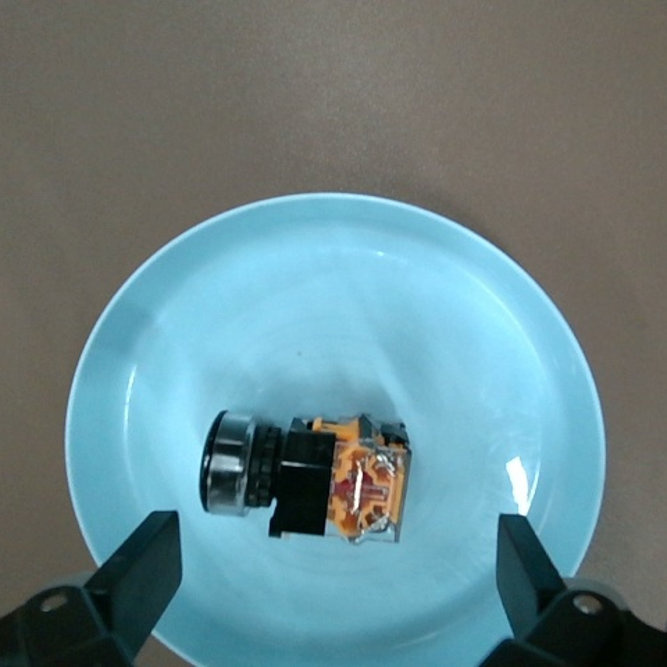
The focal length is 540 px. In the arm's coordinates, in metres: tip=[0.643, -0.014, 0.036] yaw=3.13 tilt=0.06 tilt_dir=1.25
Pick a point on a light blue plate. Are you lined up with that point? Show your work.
Light blue plate: at (332, 306)
Going straight down, the gripper lands at: (342, 518)
Error right in the picture ≈ -0.004 m
Error up in the picture ≈ 0.069 m
Picture right, in the arm's axes = (cos(yaw), sin(yaw)) = (cos(3.13), sin(3.13)) = (-1.000, 0.012)
Picture up, in the arm's axes = (-sin(yaw), cos(yaw)) = (-0.012, -1.000)
Move = error right · picture right + error up · picture up = -0.004 · (-1.000, 0.012) + 0.069 · (-0.012, -1.000) = (0.003, -0.069) m
Goal = tip + move = (0.643, -0.014) + (0.003, -0.069) = (0.646, -0.083) m
Distance to move = √(0.003² + (-0.069)²) = 0.069 m
Lined up (within 0.02 m)? 0.069 ≥ 0.02, so no
